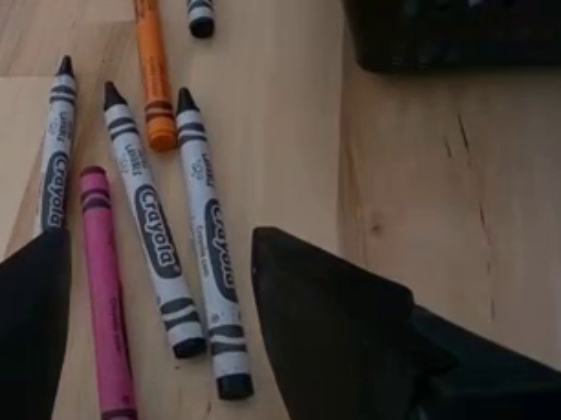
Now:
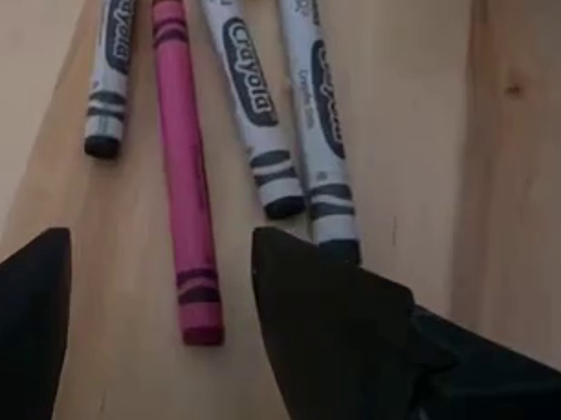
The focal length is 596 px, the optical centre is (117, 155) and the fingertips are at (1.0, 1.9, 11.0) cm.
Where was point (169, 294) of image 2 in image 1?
out of view
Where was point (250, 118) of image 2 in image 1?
[157, 271]
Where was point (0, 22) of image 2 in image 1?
out of view
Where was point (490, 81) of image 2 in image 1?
[357, 223]
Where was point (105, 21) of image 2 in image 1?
[41, 194]
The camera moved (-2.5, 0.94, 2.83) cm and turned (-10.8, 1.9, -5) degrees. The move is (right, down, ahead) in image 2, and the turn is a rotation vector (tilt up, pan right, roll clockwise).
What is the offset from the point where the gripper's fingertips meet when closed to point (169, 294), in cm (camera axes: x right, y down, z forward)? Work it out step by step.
Match in image 1: out of view, so can't triangulate
Estimated depth ≈ 12.4 cm
Right of the camera = (x − centre x) × depth ÷ focal length = (169 − 117) × 12.4 ÷ 596 = 1.1 cm
Down from the camera = (y − centre y) × depth ÷ focal length = (294 − 155) × 12.4 ÷ 596 = 2.9 cm
From the fingertips = (right, down, depth) − fingertips = (1.1, 2.9, 12.4) − (1.0, 1.9, 11.0) = (0.1, 1.0, 1.4) cm
Between the fingers? maybe
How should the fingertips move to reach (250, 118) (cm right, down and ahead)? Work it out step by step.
Match in image 1: (157, 271)
Lens distortion: small
Without the rotation = (157, 271) rotated by (10.8, -1.9, 5) degrees = (131, 159)
Parallax in x = 131 − 250 = -119 px
Pixels from centre = 131 − 117 = 14 px
Depth = (focal length × move right − pixels from centre × move ahead) ÷ parallax = (596 × (-2.5) − 14 × 2.83) ÷ (-119) = (-1490 − 39.62) ÷ (-119) = -1529.62 ÷ (-119) = 12.9 cm
Right of the camera = (x − centre x) × depth ÷ focal length = (250 − 117) × 12.9 ÷ 596 = 2.9 cm
Down from the camera = (y − centre y) × depth ÷ focal length = (118 − 155) × 12.9 ÷ 596 = -0.8 cm
From the fingertips = (right, down, depth) − fingertips = (2.9, -0.8, 12.9) − (1.0, 1.9, 11.0) = (1.9, -2.7, 1.9) cm
Between the fingers? no
